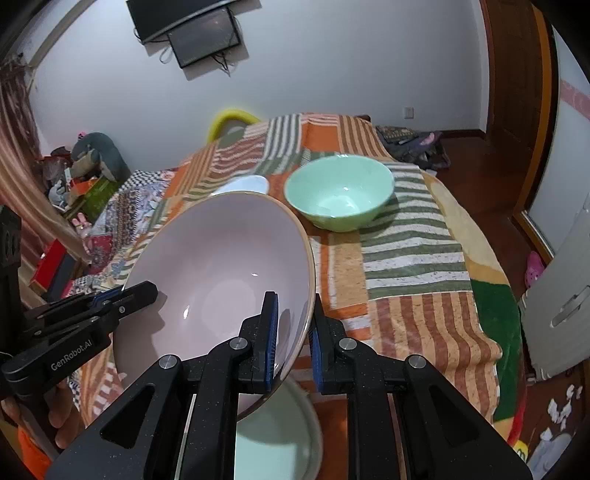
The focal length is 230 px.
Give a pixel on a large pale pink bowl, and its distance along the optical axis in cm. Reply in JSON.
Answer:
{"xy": [221, 265], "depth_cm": 17.2}

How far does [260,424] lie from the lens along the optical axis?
16.8 cm

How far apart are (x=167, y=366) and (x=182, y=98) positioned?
1591 mm

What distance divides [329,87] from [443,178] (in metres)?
0.929

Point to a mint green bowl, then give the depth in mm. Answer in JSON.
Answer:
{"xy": [340, 190], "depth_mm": 334}

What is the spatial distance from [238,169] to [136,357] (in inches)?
20.84

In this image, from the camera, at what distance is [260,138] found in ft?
2.092

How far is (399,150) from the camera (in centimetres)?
120.5

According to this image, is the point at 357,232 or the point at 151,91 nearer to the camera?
the point at 357,232

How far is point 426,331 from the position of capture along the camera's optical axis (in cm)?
16.9

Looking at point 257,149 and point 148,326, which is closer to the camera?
point 148,326

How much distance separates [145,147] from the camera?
1319 millimetres

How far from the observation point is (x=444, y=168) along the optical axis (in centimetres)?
120.5

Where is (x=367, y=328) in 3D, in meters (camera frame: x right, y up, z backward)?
(0.074, -0.078, -0.196)

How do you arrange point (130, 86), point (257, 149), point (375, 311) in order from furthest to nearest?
point (130, 86) → point (257, 149) → point (375, 311)

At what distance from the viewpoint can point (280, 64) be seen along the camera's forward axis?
105.6 centimetres

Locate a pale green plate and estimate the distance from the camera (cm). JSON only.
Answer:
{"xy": [277, 439], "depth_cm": 15.2}

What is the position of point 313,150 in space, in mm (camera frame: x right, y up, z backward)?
(61, 233, -520)

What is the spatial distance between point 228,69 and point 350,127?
3.262ft

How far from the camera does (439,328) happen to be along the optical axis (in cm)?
17.0
